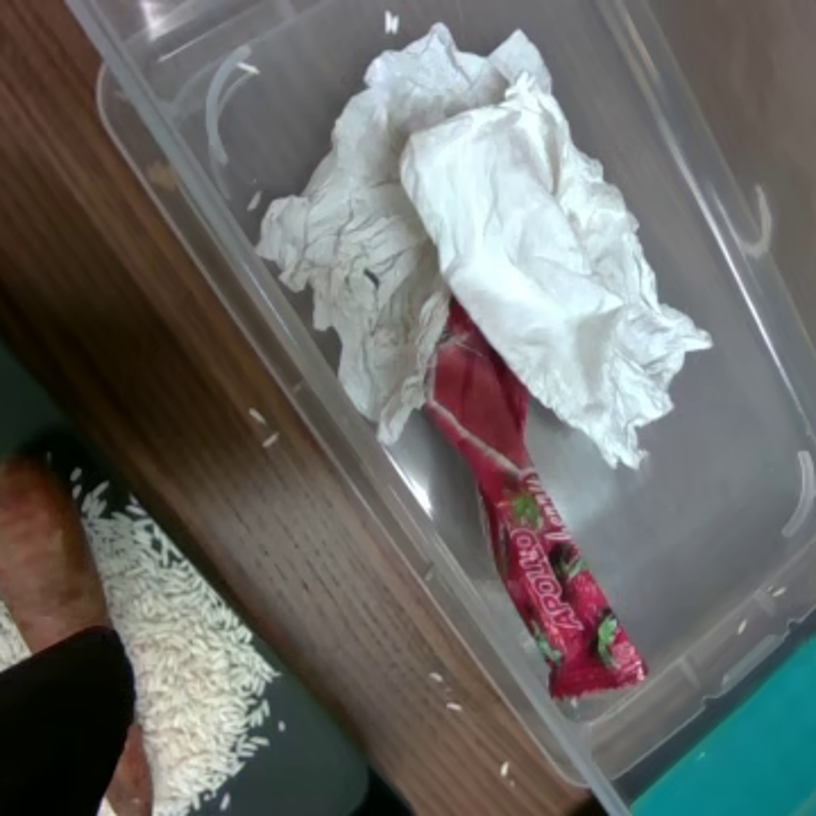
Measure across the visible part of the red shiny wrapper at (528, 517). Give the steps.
True span ≈ 12.4 cm
Endpoints: (446, 330), (603, 689)
Span in pixels = √((603 − 446)² + (689 − 330)²) = 392 px
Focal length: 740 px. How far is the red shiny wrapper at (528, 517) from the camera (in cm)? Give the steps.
Depth = focal length × true span / span in pixels = 740 × 12.4 / 392 = 23.4 cm
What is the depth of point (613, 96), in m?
0.281
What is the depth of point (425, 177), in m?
0.215
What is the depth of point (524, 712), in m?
0.293
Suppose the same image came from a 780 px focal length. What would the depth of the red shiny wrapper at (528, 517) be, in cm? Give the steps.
Depth = focal length × true span / span in pixels = 780 × 12.4 / 392 = 24.7 cm
